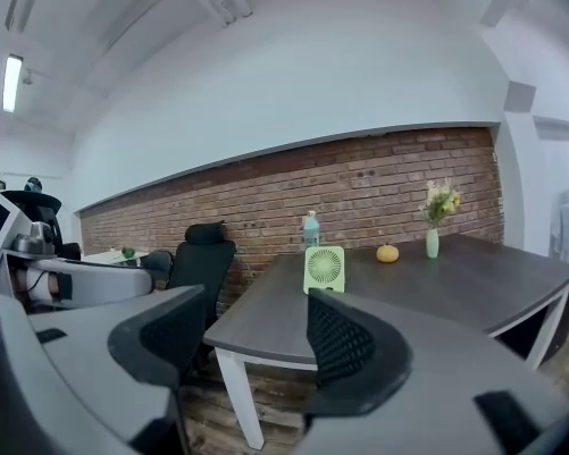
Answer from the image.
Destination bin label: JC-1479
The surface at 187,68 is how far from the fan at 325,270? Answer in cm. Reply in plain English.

I get 183.7 centimetres.

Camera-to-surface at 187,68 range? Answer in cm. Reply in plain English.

It's about 96.9 centimetres away.

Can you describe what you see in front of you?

A dark-topped table with white legs holds a small fan, a spray bottle, a round yellow-orange object and a vase of flowers, with a brick wall and a black office chair behind and gripper fingers in the foreground.

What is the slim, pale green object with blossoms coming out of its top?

It is a vase holding flowers.

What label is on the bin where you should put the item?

JC-1479

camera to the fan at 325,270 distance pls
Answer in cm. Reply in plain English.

Estimated at 57.1 centimetres.

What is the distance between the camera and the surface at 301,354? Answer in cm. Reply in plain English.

I'd say 32.0 centimetres.

